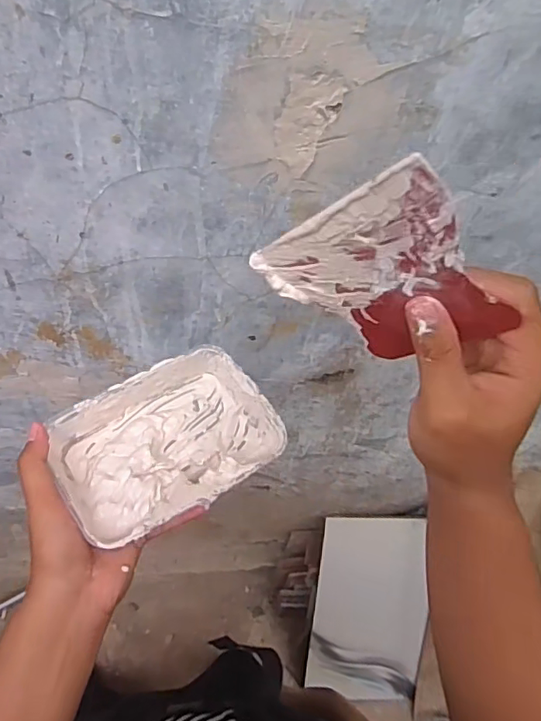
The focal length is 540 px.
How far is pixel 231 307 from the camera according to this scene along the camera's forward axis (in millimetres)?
535

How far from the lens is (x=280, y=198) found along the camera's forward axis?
0.421 metres

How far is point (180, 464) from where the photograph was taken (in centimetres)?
43.3

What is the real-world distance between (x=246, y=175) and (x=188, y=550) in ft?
3.922

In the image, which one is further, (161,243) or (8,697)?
(161,243)

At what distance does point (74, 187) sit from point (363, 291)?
229 mm

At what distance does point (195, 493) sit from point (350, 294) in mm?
187

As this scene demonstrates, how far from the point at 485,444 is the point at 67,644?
0.291 meters

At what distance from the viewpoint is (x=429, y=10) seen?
0.314m

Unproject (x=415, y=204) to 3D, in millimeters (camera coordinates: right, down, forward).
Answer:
(64, -71, 247)

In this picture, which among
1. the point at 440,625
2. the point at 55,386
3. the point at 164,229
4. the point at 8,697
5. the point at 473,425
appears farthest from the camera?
the point at 55,386

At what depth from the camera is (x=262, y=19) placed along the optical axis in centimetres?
30.2

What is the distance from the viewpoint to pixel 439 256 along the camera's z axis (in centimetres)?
26.4

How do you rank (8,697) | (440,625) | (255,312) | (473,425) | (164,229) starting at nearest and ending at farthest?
(473,425) → (8,697) → (440,625) → (164,229) → (255,312)

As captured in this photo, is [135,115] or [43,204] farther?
[43,204]

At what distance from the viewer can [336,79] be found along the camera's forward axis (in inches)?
13.43

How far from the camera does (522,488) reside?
1.102m

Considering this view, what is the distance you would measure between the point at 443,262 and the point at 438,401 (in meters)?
0.073

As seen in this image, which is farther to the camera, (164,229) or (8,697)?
(164,229)

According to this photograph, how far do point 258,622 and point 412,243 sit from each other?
139.2cm

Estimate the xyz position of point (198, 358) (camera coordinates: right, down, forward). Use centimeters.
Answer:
(-6.4, -0.3, 46.0)

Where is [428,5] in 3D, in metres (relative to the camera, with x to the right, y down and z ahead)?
(0.090, -0.206, 0.312)

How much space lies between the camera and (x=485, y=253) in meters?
0.514
